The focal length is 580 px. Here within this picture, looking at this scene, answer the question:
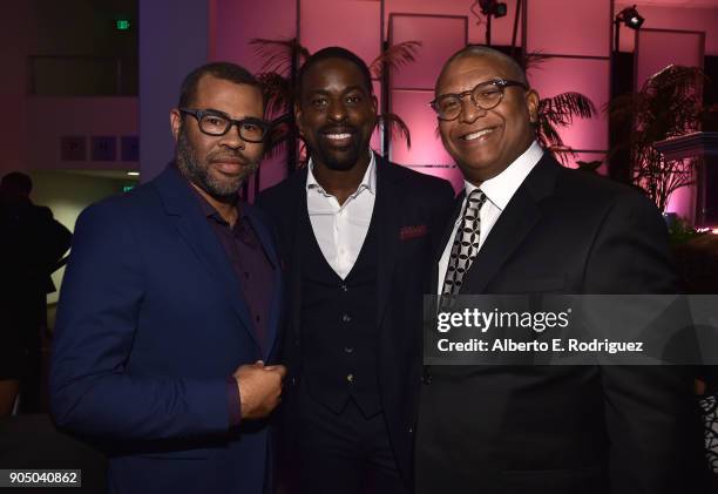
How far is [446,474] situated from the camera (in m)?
1.60

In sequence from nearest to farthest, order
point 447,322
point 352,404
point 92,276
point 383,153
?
point 92,276 → point 447,322 → point 352,404 → point 383,153

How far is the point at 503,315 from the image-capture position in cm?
152

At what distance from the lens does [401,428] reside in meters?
2.08

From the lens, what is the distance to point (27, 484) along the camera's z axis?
5.30 ft

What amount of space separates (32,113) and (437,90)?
10.2 metres

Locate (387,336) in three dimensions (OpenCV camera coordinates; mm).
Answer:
(104, 322, 2092)

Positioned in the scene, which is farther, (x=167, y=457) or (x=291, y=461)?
(x=291, y=461)

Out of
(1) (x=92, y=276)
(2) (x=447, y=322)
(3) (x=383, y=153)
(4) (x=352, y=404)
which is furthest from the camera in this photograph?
(3) (x=383, y=153)

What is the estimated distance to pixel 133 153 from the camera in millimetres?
10117

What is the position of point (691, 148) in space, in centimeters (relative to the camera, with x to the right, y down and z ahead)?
(304, -90, 529)

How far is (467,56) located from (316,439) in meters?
1.46

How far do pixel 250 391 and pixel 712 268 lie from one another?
157 cm

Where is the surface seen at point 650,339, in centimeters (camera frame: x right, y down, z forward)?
(68, 22, 135)

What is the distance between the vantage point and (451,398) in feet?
5.20

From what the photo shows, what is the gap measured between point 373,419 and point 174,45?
4.13 metres

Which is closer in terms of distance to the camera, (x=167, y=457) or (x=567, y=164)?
(x=167, y=457)

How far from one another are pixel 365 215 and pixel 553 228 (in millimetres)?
1000

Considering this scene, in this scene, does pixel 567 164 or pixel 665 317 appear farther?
pixel 567 164

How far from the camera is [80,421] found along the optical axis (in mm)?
1299

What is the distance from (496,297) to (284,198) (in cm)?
119

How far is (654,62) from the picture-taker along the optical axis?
1051 centimetres

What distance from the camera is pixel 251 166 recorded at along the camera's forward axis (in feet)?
5.86
